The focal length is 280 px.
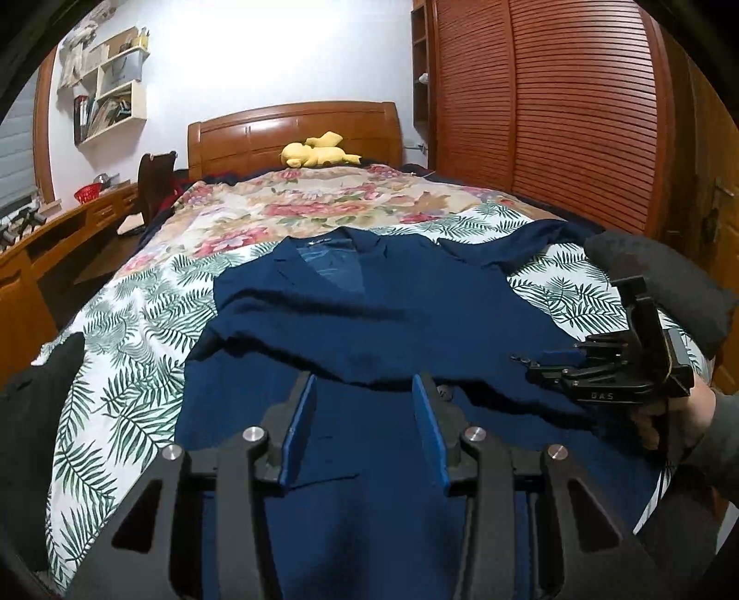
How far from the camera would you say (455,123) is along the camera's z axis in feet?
4.253

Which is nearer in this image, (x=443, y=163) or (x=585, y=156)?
(x=585, y=156)

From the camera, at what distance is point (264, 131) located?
1487 millimetres

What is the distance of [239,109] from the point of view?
1.416 meters

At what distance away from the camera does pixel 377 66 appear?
59.09 inches

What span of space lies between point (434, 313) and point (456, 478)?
30.9 centimetres

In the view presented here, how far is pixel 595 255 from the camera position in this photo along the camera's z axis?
1.421ft

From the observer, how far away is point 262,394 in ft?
0.772

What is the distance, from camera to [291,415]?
0.087m

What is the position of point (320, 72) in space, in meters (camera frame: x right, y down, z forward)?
(-0.319, -1.614, 1.436)

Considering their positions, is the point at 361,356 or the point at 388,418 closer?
the point at 388,418

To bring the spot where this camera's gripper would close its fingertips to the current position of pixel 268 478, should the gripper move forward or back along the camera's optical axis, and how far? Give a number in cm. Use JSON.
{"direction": "back", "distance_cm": 6.9}

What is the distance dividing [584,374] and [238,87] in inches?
85.52

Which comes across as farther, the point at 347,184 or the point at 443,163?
the point at 443,163

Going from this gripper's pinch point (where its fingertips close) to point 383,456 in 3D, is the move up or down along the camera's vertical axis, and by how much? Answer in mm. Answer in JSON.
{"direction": "down", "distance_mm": 72}

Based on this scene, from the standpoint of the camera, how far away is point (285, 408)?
9.0 centimetres

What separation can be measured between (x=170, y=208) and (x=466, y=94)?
1.603 meters

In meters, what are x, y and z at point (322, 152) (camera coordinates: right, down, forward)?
(-0.268, -0.927, 1.511)

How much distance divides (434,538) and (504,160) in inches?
52.82

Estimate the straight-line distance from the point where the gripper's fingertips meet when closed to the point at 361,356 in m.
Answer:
0.163

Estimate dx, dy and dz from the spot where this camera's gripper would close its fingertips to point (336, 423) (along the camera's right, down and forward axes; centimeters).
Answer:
(-2.3, 5.7, 8.0)

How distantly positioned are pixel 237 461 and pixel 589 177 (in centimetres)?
109.4

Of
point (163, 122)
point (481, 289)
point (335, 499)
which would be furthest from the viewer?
point (163, 122)

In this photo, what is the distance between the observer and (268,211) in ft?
3.122

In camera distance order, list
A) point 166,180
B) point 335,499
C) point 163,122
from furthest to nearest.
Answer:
point 163,122
point 166,180
point 335,499

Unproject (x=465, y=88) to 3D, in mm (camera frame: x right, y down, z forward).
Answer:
(522, -1157, 1108)

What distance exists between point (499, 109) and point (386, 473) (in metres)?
1.398
